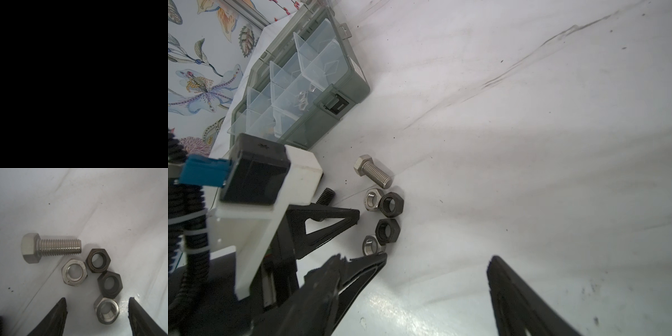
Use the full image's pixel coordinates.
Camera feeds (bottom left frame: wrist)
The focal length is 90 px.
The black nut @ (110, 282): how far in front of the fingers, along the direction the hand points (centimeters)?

1.9 cm

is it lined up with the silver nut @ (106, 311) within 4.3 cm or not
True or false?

true

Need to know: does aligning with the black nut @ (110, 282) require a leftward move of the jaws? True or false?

false

